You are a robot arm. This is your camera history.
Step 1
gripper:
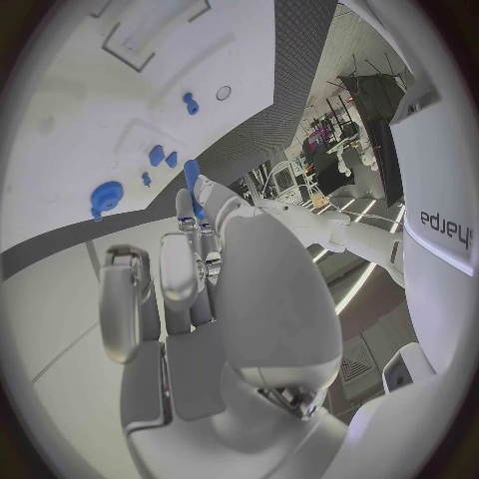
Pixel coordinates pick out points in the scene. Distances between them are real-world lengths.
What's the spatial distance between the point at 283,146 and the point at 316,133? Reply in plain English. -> distance from the point at 283,146 to the point at 316,133 is roughly 197.7 centimetres
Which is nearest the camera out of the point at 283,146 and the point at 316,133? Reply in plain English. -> Of the two, the point at 283,146 and the point at 316,133, the one nearest the camera is the point at 283,146.
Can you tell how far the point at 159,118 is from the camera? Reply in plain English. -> Along the camera's viewing axis, the point at 159,118 is 12.6 centimetres out.
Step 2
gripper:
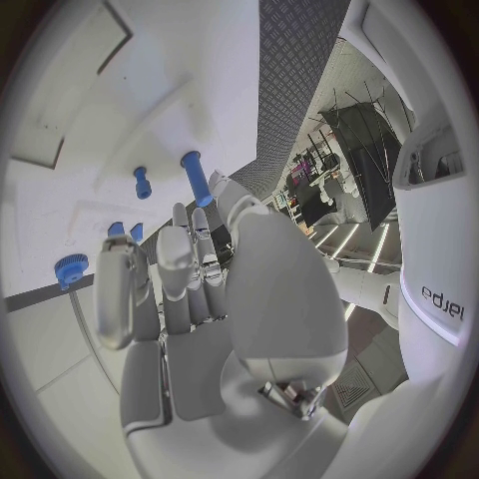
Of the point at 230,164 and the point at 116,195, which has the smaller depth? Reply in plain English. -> In this photo, of the point at 230,164 and the point at 116,195, the one closer to the camera is the point at 116,195.
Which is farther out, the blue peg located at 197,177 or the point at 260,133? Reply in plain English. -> Of the blue peg located at 197,177 and the point at 260,133, the one with the larger depth is the point at 260,133.
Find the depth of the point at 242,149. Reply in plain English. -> Relative to the camera, the point at 242,149 sits at a depth of 17.2 centimetres.
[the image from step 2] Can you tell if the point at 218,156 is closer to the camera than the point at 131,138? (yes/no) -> No
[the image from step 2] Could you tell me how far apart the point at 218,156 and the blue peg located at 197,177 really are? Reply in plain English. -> The actual distance between the point at 218,156 and the blue peg located at 197,177 is close to 5.7 centimetres.
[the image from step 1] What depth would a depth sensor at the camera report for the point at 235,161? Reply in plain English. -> Along the camera's viewing axis, the point at 235,161 is 42.6 centimetres out.
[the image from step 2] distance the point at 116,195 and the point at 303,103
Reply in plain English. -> Going straight from the point at 116,195 to the point at 303,103 covers 24.0 centimetres.
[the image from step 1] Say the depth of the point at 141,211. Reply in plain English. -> From where the picture was taken, the point at 141,211 is about 35.2 centimetres away.
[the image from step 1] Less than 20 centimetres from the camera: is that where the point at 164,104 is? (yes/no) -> Yes
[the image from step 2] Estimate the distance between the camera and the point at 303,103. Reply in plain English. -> From the lens, the point at 303,103 is about 13.1 centimetres away.
